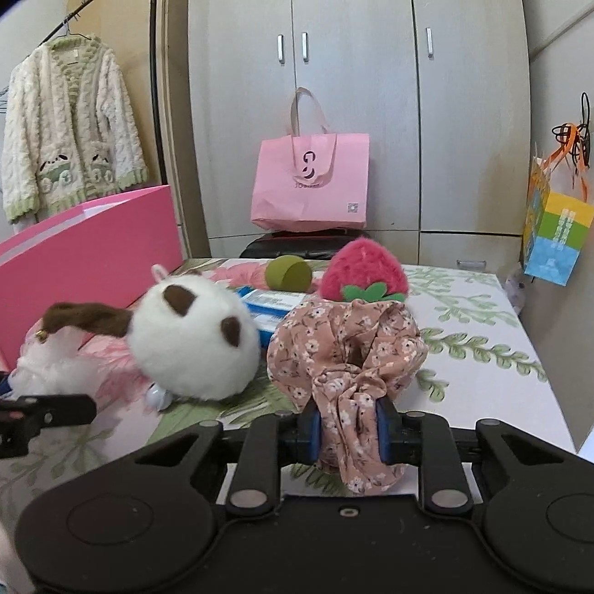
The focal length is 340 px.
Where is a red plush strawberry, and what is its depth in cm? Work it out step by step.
Pixel: (363, 272)
Opposite edges: (326, 269), (404, 270)
Size in pixels = √((404 - 326)² + (270 - 269)²) = 78 px
Physical size ≈ 5.5 cm
Distance = focal length · physical size / size in pixels = 340 · 5.5 / 78 = 24.0 cm
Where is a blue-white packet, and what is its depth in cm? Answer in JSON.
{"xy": [270, 304], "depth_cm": 26.7}
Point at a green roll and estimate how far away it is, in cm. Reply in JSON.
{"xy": [288, 273], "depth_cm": 29.7}
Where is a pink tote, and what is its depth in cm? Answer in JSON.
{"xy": [311, 183], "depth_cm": 83.0}
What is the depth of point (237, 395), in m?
0.20
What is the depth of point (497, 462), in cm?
6.8
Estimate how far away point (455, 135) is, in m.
0.83
